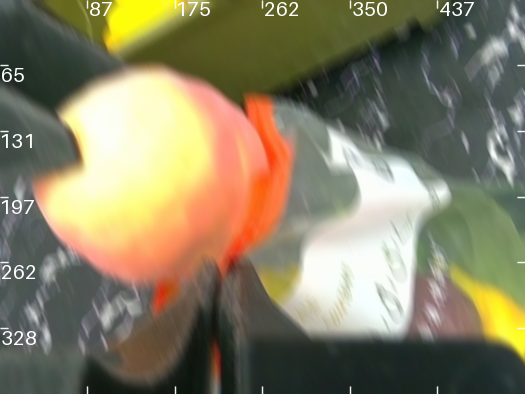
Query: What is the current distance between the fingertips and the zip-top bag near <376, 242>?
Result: Roughly 63 mm.
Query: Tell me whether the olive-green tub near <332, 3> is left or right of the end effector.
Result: From what I can see, right.
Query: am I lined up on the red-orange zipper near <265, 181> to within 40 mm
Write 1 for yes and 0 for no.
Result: 1
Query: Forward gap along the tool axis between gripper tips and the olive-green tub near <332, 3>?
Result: 245 mm in the pointing direction.
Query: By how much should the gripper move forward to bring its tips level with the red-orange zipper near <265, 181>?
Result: The red-orange zipper near <265, 181> is 29 mm ahead.
